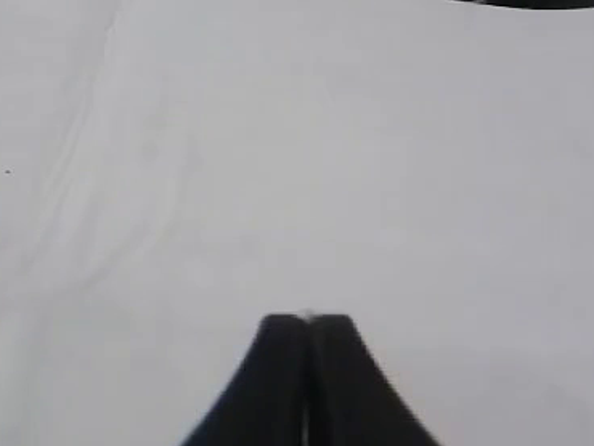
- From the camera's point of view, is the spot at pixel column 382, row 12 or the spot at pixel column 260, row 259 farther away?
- The spot at pixel column 382, row 12
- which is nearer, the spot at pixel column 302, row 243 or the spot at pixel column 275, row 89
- The spot at pixel column 302, row 243
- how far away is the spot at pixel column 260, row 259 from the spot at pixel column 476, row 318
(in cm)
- Roughly 8.9 centimetres
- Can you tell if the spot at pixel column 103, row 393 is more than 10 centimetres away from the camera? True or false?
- True
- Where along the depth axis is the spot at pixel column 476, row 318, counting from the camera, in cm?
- Roughly 31.8 centimetres
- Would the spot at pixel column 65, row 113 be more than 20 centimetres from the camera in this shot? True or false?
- True
